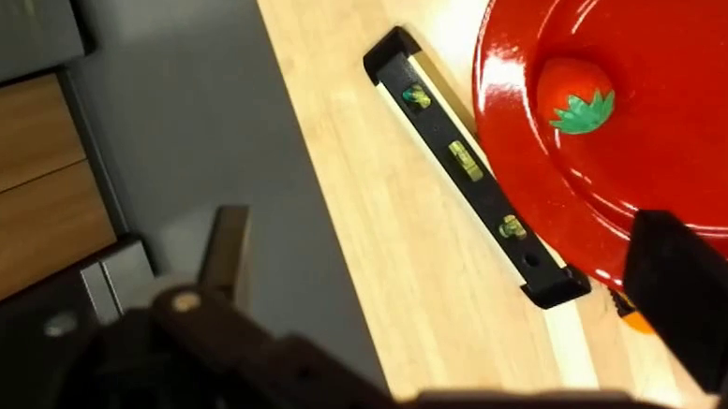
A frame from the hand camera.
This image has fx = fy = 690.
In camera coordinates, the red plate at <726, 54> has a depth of 0.39 m.
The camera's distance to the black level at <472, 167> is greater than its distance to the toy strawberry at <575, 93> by 0.08 m.
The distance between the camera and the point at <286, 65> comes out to 0.58 m.
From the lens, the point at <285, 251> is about 2.14 m away.
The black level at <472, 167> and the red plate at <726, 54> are 0.17 m apart.
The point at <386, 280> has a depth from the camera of 0.62 m.
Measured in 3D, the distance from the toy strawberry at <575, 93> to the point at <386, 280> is 0.27 m.
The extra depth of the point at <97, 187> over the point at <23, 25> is 0.35 m.
